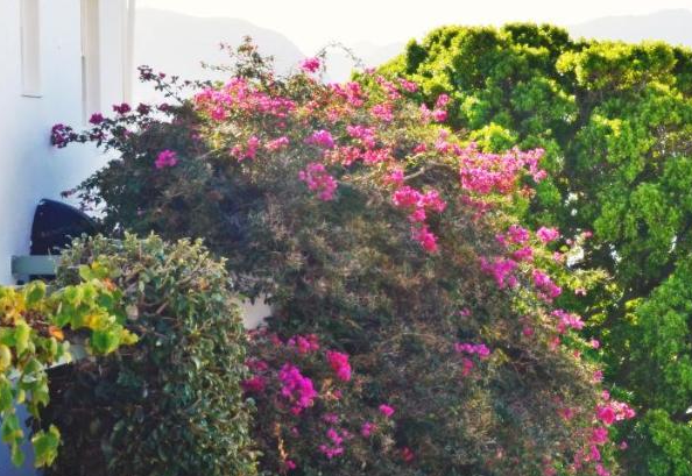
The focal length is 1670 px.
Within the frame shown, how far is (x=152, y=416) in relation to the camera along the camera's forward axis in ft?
35.5

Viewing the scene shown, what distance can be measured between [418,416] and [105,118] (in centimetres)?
495

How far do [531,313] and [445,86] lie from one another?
844 centimetres

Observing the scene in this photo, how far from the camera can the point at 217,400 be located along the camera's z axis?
1104 centimetres

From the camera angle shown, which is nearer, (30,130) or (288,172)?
(288,172)

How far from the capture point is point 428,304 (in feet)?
49.4

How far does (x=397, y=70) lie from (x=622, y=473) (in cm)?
735

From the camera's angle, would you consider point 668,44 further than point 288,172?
Yes

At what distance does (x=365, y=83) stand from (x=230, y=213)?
330 centimetres

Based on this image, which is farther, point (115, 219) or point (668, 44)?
point (668, 44)

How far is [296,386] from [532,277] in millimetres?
5331

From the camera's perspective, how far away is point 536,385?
53.8ft

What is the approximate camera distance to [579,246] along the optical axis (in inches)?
918

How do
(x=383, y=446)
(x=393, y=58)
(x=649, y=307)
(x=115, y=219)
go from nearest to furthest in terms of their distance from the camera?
1. (x=383, y=446)
2. (x=115, y=219)
3. (x=649, y=307)
4. (x=393, y=58)

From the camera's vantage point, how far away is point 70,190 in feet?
57.1

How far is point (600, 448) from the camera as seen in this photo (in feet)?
61.4

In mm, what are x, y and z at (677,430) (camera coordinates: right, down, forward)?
(4437, 2572, 22095)

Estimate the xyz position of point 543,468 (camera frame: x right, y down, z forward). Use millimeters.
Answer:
(1826, 2138, 15359)

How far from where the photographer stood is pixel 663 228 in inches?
894

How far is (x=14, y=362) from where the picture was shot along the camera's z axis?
31.4 ft

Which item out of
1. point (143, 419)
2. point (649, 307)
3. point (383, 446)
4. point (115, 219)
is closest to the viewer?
point (143, 419)

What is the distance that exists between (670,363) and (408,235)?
848 centimetres

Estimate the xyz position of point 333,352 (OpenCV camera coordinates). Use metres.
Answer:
(-0.10, 0.90, 13.25)
